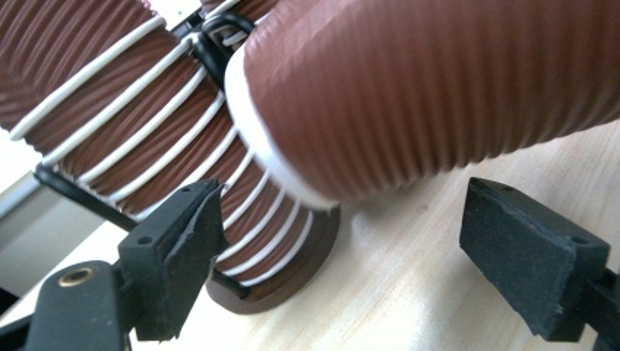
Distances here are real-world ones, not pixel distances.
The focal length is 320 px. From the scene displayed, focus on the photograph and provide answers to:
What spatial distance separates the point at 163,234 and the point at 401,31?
0.067 metres

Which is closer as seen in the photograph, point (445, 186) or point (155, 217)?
point (155, 217)

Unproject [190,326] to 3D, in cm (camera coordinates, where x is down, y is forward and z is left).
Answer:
(10.2, 21.2, 8.0)

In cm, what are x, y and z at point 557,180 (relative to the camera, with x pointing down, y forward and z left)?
(0.2, 14.4, -11.3)

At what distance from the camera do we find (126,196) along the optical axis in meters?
0.141

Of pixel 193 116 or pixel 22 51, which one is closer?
pixel 22 51

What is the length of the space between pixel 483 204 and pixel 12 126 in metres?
0.169

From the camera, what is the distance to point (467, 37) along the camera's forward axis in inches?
2.49

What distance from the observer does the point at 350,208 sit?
0.676 feet

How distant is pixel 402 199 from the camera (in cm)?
18.6

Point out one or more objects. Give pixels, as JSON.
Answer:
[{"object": "cup", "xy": [439, 94]}]

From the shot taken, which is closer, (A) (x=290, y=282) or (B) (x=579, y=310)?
(B) (x=579, y=310)

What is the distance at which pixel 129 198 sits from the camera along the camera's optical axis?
0.142 meters

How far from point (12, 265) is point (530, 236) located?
1.980 meters

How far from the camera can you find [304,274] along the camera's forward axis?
0.180 meters

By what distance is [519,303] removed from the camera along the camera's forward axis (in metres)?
0.075

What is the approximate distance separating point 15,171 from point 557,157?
197.7 cm

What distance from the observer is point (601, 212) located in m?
0.125
